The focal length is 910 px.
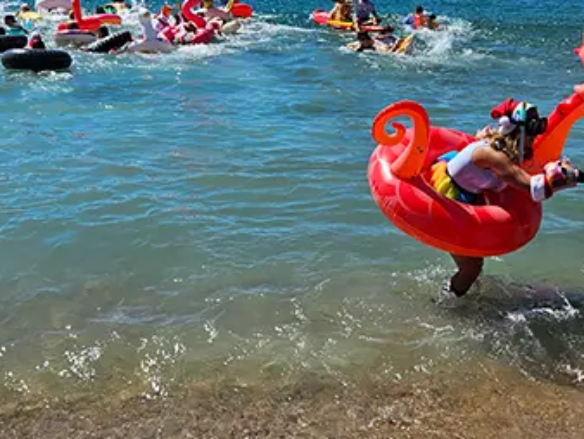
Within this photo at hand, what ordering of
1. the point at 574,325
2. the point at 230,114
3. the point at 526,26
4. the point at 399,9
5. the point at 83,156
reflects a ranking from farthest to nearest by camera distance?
the point at 399,9, the point at 526,26, the point at 230,114, the point at 83,156, the point at 574,325

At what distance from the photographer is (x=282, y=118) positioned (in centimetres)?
1195

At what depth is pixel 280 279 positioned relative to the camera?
20.7ft

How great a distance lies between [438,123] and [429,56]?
290 inches

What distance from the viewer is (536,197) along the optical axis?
5.00 m

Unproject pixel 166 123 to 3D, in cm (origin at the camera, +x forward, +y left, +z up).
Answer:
(1174, 161, 124)

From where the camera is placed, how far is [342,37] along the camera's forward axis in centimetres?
2245

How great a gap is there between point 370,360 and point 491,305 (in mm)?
1111

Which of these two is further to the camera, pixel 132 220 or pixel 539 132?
pixel 132 220

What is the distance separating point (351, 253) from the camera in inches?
266

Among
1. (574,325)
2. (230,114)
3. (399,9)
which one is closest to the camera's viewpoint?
(574,325)

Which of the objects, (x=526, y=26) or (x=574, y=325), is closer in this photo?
(x=574, y=325)

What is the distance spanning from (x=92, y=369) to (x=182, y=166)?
4569mm

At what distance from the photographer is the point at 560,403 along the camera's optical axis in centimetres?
458

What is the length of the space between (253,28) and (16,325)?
67.3 feet

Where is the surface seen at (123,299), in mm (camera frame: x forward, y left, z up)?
(5993, 1093, -518)

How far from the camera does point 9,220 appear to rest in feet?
24.7

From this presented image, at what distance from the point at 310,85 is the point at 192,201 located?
23.5ft

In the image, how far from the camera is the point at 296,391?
474cm

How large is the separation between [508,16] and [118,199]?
26167mm

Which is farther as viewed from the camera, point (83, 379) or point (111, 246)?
point (111, 246)

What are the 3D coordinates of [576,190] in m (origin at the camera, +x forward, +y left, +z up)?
(8.15, -2.56, 0.26)

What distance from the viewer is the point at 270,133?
11008 millimetres
